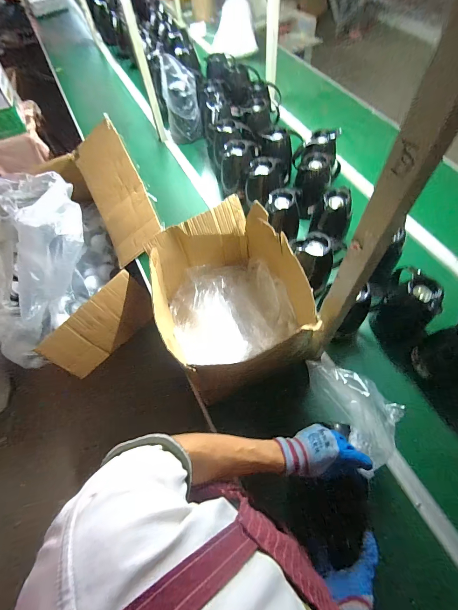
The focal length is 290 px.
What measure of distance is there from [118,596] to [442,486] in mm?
871

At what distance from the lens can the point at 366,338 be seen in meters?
0.83

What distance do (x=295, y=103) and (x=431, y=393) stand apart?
180.3 cm

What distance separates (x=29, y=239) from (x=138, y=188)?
39.8 centimetres

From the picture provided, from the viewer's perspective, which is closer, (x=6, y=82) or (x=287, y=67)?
(x=6, y=82)

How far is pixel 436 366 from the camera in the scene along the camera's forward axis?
2.349 ft

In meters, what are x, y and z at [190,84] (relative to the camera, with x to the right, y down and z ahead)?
(-0.149, -0.858, 1.132)

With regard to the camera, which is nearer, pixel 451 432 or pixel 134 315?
pixel 451 432

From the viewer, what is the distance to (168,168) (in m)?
1.16

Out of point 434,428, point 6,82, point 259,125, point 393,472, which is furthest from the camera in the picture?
point 6,82

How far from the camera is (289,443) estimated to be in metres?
0.53

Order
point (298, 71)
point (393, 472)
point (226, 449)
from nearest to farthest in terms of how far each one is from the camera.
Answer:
point (226, 449), point (393, 472), point (298, 71)

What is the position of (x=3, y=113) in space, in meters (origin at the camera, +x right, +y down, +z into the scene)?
(-1.137, -0.964, 1.467)

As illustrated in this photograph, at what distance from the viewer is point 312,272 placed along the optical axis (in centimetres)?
78.9

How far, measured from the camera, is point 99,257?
3.973 ft

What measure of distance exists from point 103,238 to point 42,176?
308 mm

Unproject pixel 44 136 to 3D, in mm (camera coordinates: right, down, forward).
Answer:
(-1057, -966, 1670)

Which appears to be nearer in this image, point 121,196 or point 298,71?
point 121,196

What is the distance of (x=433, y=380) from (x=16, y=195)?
1524 millimetres

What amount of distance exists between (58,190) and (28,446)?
4.401ft

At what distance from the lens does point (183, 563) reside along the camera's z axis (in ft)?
0.61

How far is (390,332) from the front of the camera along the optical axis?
787 millimetres

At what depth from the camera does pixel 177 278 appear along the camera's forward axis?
0.86 meters
